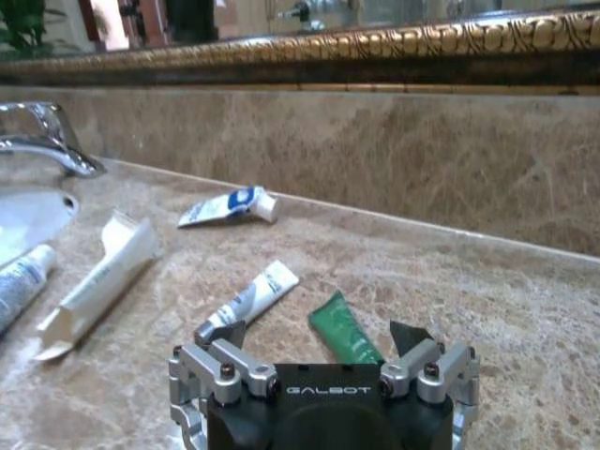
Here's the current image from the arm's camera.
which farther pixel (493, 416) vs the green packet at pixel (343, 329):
The green packet at pixel (343, 329)
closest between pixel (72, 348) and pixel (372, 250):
Pixel (72, 348)
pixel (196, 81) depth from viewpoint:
51.6 cm
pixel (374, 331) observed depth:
27.3 cm
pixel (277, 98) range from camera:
44.9 cm
